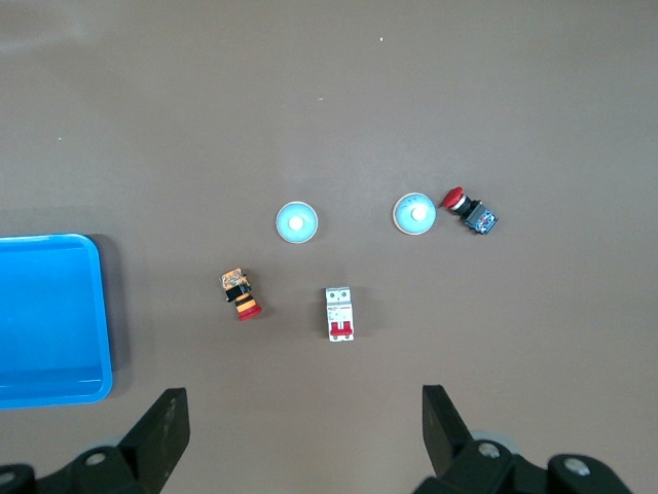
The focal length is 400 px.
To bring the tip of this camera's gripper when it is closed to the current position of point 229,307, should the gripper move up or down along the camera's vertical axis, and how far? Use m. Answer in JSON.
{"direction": "down", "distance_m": 0.033}

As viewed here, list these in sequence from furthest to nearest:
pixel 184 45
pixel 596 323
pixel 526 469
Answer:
pixel 596 323 > pixel 184 45 > pixel 526 469

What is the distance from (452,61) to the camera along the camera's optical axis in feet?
1.97

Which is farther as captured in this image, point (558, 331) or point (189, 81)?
point (558, 331)

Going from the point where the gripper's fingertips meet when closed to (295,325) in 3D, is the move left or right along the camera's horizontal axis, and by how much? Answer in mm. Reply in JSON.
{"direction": "left", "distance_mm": 46}

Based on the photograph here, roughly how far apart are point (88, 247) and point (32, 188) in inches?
5.49

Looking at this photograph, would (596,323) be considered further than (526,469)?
Yes

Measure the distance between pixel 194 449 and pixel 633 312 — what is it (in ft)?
2.46

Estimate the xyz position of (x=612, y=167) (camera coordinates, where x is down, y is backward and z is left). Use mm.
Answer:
(-127, -617, -440)

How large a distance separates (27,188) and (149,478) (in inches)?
26.11

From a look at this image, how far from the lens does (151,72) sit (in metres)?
0.60

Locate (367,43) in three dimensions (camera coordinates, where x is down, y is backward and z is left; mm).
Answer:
(-309, -597, -55)

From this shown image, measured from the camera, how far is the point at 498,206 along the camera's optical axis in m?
0.62

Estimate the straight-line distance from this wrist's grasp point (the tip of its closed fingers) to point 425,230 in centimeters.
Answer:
46.9

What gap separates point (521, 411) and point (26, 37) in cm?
96.8

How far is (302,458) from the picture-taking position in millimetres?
653

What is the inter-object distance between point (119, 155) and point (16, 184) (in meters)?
0.17

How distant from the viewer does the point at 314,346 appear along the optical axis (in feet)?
2.09

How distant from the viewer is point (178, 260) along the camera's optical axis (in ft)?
2.04

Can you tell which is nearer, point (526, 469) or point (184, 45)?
point (526, 469)

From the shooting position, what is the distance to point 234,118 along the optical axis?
60.6 centimetres

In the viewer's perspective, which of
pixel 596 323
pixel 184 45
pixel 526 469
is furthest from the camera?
pixel 596 323

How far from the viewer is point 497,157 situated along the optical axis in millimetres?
615

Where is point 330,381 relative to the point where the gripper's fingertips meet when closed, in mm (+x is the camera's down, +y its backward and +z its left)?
(155, -479, -10)

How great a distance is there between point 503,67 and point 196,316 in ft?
2.01

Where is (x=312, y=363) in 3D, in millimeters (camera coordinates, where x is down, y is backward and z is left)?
(185, -639, 31)

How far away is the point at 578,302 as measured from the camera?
0.64 metres
